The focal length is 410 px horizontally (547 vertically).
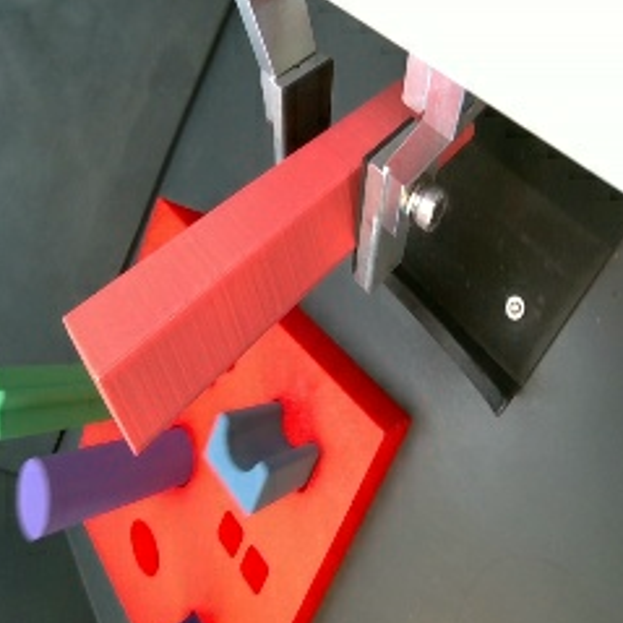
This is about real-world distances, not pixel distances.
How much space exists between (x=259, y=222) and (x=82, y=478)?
183 mm

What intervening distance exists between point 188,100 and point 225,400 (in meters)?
0.221

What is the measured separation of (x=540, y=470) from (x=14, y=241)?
0.463m

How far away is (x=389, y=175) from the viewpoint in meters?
0.113

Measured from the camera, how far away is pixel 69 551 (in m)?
0.456

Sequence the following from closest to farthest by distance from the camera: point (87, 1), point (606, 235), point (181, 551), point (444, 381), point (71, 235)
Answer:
point (606, 235) → point (444, 381) → point (181, 551) → point (87, 1) → point (71, 235)

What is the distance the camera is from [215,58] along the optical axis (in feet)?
1.215

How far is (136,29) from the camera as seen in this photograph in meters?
0.349

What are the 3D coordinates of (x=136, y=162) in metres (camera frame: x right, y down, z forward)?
(-0.166, -0.106, 0.386)

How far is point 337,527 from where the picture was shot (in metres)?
0.235

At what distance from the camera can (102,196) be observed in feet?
1.283

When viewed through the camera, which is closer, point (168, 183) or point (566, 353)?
point (566, 353)

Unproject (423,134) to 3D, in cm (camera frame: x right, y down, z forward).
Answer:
(3.3, -3.9, 11.9)

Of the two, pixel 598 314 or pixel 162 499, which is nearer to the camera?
pixel 598 314

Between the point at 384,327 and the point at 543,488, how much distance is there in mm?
115

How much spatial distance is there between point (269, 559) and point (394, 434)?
0.100m

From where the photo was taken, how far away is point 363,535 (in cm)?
27.8

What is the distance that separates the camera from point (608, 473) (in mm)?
210

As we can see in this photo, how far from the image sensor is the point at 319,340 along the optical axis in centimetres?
28.2

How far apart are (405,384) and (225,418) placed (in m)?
0.119

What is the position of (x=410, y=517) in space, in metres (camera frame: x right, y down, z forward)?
(0.064, 0.099, 0.262)

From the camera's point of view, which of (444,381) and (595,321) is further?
(444,381)

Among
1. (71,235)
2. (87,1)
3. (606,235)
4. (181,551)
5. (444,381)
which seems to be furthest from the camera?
(71,235)
